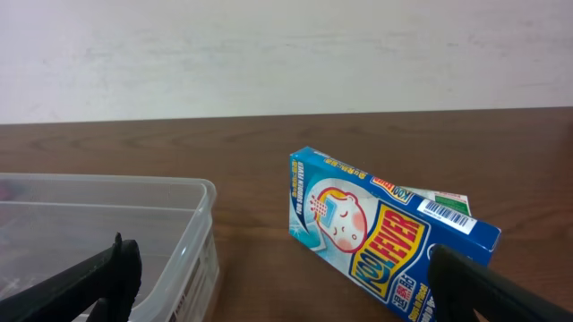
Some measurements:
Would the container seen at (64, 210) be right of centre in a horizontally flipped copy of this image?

yes

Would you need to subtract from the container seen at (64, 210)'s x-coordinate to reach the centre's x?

no

